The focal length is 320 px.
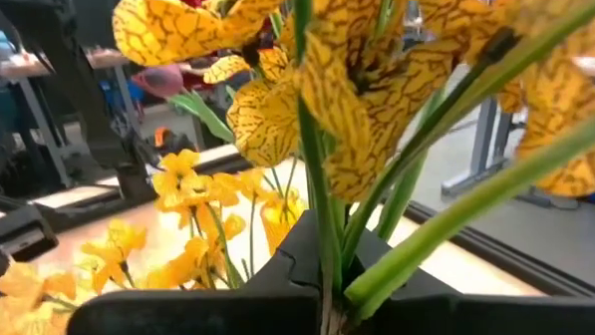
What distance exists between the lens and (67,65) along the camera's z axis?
482 millimetres

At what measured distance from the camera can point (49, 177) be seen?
233.4cm

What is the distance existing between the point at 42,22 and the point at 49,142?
2.30 meters

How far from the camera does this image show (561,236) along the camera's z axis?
5.513 feet

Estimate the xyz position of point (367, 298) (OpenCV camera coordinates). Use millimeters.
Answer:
(14, 26, 63)

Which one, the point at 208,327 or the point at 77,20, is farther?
the point at 77,20

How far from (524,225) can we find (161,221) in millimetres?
1941

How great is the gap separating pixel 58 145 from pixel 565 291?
2.94 meters

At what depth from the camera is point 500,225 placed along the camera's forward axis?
1791mm

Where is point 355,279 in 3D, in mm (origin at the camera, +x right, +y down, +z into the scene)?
(13, 25, 73)

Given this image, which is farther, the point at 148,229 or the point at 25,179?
the point at 25,179

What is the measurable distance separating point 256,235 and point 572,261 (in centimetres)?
173.6

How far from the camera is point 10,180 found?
213.6cm

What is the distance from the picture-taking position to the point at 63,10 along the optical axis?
45.0 centimetres

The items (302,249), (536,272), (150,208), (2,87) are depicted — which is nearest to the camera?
(302,249)

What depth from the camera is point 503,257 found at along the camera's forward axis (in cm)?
43.6

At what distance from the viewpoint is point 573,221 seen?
70.12 inches

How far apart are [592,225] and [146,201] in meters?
2.23

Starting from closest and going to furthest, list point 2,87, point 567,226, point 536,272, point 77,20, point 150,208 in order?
1. point 536,272
2. point 77,20
3. point 150,208
4. point 567,226
5. point 2,87

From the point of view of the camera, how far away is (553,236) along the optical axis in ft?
5.53

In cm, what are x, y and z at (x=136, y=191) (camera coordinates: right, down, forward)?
(-32.4, 4.9, 64.1)

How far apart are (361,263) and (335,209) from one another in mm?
13

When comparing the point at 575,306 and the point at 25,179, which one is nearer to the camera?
the point at 575,306
